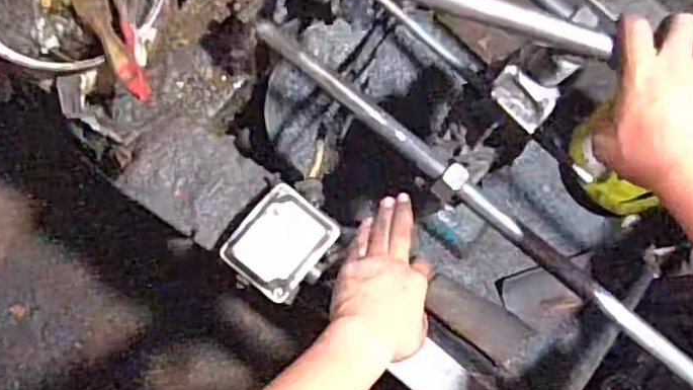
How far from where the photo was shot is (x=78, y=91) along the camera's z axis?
0.62 metres

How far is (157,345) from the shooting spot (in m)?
1.32

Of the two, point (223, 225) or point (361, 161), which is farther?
point (361, 161)

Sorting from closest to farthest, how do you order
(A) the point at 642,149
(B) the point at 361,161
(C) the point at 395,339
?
1. (A) the point at 642,149
2. (C) the point at 395,339
3. (B) the point at 361,161

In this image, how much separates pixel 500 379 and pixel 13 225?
97.6 cm

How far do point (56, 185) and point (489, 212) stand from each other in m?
1.03

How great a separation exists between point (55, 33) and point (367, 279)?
0.36m

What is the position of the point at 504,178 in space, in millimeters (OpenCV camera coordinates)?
(264, -26, 1081)

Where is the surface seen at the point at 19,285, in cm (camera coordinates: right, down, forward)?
(-63.2, 17.8, 131.5)

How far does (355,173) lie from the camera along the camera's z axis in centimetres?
91.9

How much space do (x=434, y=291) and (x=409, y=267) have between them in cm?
47.6

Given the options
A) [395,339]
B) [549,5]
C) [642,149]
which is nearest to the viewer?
[642,149]

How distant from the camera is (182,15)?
68.0 cm

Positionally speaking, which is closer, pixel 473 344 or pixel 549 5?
pixel 549 5

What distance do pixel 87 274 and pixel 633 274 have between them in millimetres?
1017

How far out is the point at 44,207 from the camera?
1.34m

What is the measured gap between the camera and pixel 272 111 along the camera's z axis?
91.1cm

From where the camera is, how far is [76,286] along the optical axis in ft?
4.33

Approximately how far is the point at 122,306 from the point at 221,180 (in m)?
0.79

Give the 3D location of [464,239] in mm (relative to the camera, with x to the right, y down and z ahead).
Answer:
(190, 72, 1037)

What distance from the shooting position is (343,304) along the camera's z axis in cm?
53.0

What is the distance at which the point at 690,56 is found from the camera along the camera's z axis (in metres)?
0.46

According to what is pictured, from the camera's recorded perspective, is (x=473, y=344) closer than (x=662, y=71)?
No
